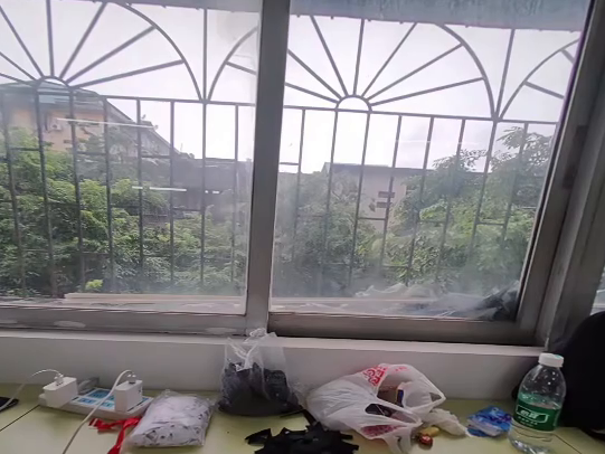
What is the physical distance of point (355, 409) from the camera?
529mm

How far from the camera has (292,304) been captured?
3.607ft

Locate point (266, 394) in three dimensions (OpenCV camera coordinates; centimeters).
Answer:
(-6.6, 40.2, 56.6)

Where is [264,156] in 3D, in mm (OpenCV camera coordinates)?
(-78, -181, 773)

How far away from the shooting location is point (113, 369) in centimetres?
99.4

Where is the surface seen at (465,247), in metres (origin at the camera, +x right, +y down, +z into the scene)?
(0.974, 0.177, 2.124)

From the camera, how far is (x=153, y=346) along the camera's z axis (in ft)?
3.34

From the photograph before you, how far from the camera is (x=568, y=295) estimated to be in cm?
79.1

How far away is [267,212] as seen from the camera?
0.78m

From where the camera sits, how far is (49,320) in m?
0.76

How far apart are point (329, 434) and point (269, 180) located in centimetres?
65.8

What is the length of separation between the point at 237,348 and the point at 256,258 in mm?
261

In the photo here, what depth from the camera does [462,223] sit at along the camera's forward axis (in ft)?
8.16

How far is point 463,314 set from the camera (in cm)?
88.2
